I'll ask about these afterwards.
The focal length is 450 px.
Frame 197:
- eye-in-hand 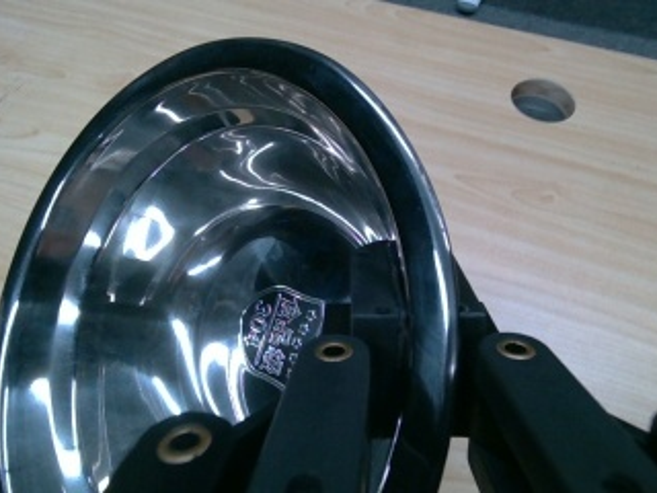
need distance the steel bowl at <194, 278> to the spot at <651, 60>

Close to 424mm.

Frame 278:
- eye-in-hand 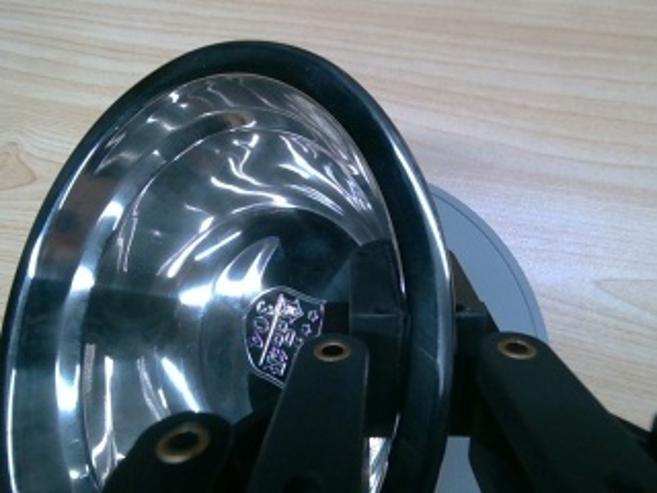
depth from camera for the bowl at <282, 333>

Looks like 116mm.

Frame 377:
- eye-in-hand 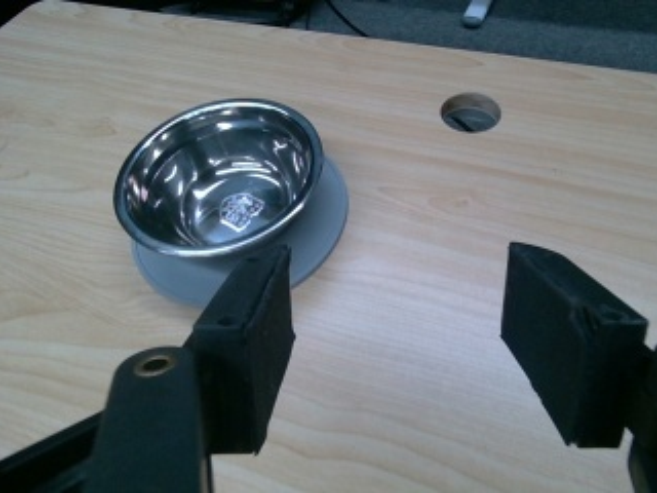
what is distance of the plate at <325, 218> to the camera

Depth: 319mm.

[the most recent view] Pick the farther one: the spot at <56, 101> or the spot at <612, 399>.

The spot at <56, 101> is more distant.

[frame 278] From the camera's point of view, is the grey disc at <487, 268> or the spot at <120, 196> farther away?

The grey disc at <487, 268>, it's more distant.

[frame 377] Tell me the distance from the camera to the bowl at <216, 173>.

Estimated at 348mm.

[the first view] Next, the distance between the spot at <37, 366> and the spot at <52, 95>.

308mm

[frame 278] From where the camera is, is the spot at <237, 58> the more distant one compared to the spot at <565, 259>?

No

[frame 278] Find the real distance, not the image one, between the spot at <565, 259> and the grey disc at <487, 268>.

Just about 32mm.

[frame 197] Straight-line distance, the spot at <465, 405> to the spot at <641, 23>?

Around 1969mm, point to point.

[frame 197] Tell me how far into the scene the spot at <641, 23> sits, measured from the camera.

Approximately 1491mm.

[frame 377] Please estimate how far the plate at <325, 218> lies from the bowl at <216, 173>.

Best guess: 95mm.

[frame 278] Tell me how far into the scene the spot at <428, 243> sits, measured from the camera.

Looks like 71mm.

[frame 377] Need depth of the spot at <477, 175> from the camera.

The camera is 330mm from the spot at <477, 175>.

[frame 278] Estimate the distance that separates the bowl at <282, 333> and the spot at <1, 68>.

240mm or so.

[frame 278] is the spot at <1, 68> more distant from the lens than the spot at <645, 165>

Yes

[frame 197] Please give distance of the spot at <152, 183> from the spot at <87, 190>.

I get 17mm.

